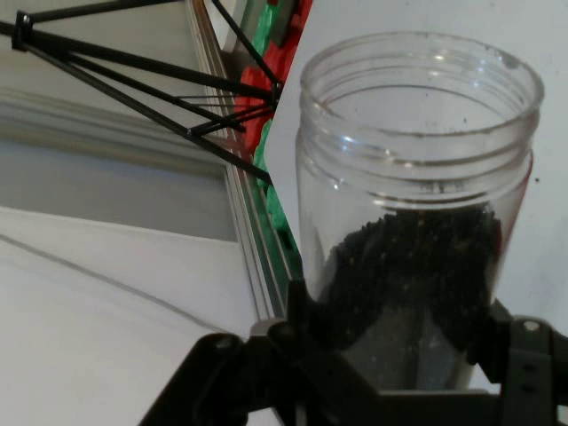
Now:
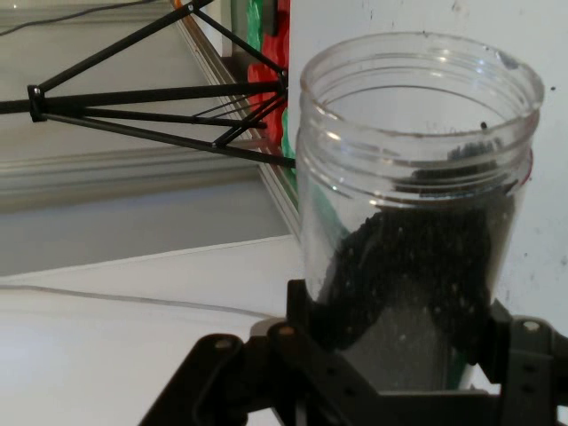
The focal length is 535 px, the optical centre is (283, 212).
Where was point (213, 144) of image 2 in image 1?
[188, 130]
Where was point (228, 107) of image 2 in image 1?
[212, 100]
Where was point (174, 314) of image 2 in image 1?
[94, 287]
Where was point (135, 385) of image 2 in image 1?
[30, 347]
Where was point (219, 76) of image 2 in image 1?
[213, 68]
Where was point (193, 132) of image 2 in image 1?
[171, 113]
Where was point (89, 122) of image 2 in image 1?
[68, 68]
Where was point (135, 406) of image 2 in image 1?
[24, 369]
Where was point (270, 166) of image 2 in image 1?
[236, 169]
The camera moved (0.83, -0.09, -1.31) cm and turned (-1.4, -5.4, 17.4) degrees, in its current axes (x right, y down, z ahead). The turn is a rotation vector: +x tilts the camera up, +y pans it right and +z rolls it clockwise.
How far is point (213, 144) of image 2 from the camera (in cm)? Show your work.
Match in image 1: (188, 130)
Lens distortion: small
Corrected for the turn = (188, 130) rotated by (1.4, 5.4, -17.4) degrees = (217, 142)
Disparity in x = 217 - 213 = 4 px, too small to triangulate
Depth ≈ 90.7 cm
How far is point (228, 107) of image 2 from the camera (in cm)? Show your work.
Match in image 1: (212, 100)
Lens distortion: small
Corrected for the turn = (212, 100) rotated by (1.4, 5.4, -17.4) degrees = (230, 106)
Disparity in x = 230 - 228 = 2 px, too small to triangulate
Depth ≈ 154.1 cm
